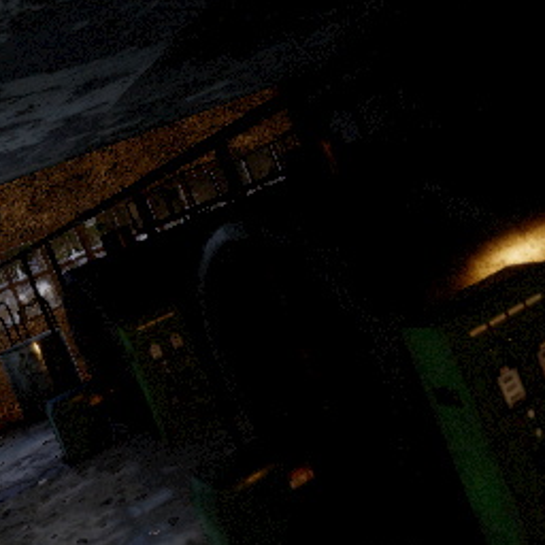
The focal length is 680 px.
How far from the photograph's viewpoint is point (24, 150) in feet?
52.4

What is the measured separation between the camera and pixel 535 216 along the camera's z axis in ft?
24.3

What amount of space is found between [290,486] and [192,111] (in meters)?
17.2

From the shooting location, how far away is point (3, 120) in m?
12.1

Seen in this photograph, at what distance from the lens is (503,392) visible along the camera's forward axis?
588cm

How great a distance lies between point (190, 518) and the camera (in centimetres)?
962

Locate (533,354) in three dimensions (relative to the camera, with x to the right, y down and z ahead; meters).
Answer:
(1.98, 0.64, 6.07)

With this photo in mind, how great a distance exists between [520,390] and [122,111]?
13.2 m

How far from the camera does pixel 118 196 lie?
8.74 meters

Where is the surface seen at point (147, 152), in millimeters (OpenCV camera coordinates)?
(-4239, -4073, 22506)

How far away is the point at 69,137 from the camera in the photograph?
16961 millimetres

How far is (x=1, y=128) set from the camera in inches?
498

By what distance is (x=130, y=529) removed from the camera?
32.4 ft

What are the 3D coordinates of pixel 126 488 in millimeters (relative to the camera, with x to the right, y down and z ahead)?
(-2511, 3668, 11462)
